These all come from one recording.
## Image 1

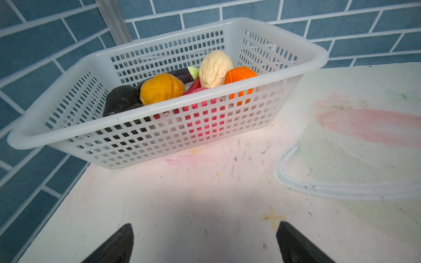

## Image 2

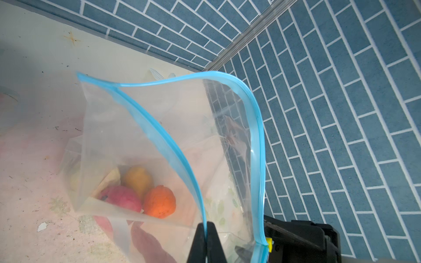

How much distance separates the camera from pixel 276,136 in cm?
57.0 cm
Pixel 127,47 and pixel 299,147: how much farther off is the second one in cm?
8.0 cm
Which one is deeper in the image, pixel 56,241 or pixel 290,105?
pixel 290,105
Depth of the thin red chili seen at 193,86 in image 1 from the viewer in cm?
31.6 cm
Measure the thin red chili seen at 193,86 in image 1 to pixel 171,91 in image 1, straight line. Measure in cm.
5.8 cm
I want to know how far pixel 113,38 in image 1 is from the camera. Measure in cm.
36.4 cm
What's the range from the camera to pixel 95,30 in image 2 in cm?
40.4 cm
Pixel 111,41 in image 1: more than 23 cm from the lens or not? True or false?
true
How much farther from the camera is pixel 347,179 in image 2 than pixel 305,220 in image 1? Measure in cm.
28.8 cm
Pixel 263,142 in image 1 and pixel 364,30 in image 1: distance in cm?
34.2 cm
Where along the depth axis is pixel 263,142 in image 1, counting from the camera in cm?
23.0 cm
